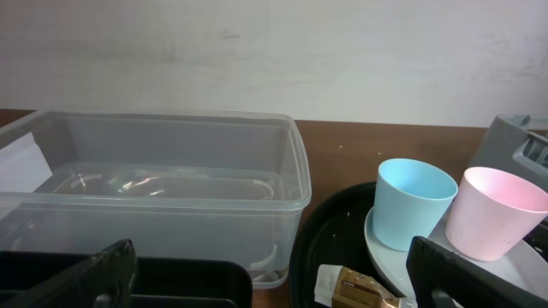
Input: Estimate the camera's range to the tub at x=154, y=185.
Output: Close to 39.5 centimetres.
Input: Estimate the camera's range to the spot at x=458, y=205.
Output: Close to 30.4 centimetres.
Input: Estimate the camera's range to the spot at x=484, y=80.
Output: Close to 62.4 centimetres.
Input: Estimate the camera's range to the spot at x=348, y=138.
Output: Close to 57.7 centimetres.
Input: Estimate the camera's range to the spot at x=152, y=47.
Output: Close to 55.1 centimetres.
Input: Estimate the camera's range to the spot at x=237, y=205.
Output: Close to 22.7 centimetres.
